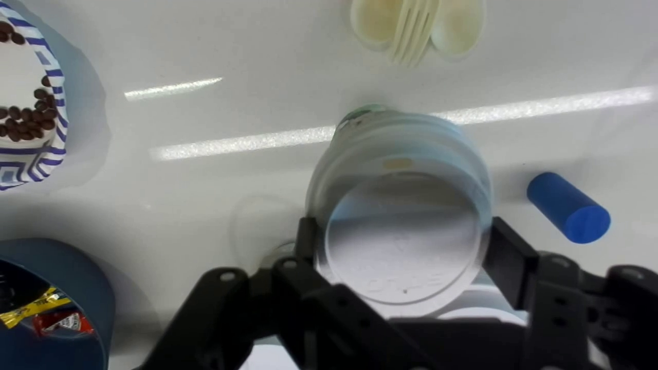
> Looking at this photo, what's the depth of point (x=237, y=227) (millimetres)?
333
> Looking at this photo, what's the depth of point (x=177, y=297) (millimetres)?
366
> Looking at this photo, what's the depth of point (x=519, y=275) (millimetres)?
130
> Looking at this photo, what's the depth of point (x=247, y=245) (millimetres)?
340
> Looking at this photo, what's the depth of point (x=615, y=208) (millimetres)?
311
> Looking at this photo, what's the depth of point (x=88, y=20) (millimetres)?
270
